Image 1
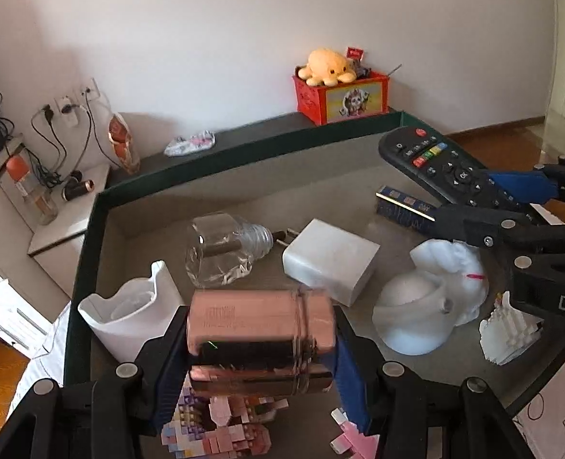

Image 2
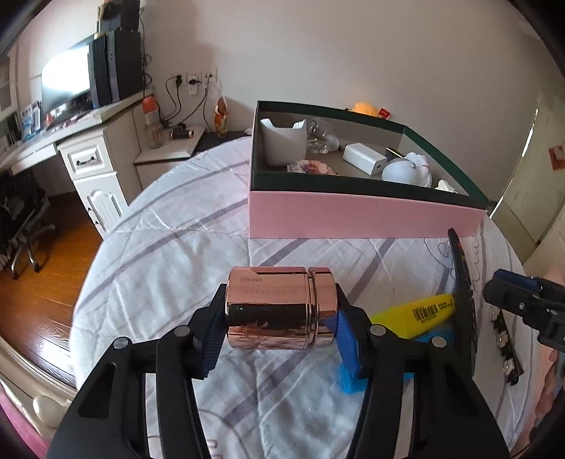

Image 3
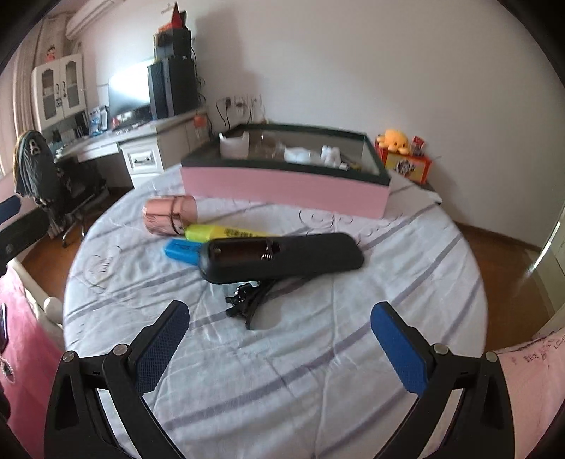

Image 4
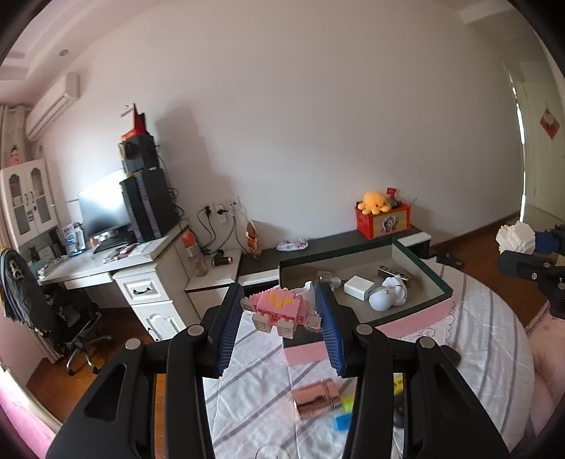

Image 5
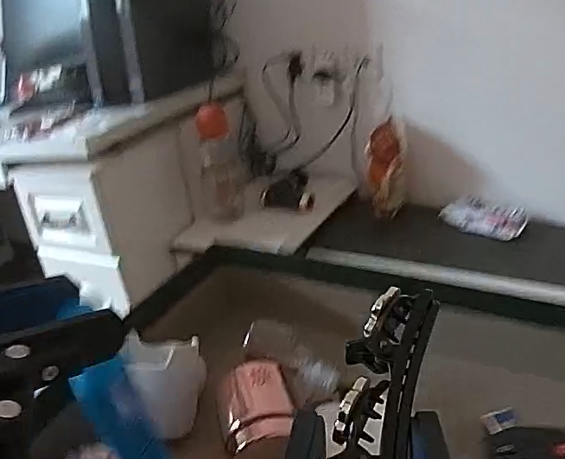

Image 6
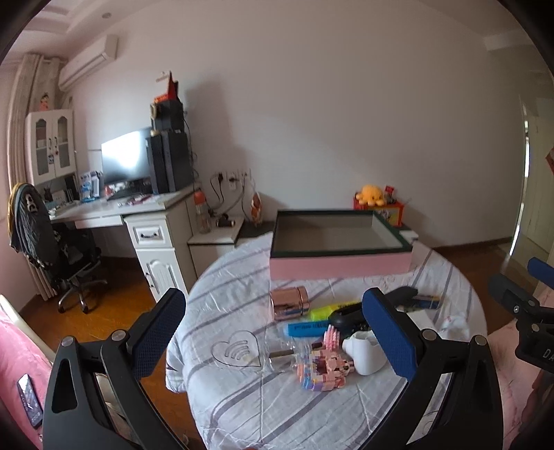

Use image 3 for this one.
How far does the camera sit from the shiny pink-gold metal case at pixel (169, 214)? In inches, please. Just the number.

8

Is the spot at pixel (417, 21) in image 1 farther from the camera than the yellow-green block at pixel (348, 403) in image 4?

Yes.

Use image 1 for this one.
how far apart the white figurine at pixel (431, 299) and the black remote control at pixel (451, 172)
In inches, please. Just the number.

3

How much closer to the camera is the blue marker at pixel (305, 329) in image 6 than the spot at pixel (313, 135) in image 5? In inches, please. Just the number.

42

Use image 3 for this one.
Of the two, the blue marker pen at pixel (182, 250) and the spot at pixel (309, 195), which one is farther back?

spot at pixel (309, 195)

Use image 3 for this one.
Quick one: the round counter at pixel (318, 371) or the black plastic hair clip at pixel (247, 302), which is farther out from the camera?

black plastic hair clip

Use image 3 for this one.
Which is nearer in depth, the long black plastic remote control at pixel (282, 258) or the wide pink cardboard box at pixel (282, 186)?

long black plastic remote control

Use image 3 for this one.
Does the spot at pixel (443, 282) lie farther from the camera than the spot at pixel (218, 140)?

No.

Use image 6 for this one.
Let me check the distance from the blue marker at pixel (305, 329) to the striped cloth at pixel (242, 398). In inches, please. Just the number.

5

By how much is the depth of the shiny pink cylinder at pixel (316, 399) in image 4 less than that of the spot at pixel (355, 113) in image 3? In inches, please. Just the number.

35

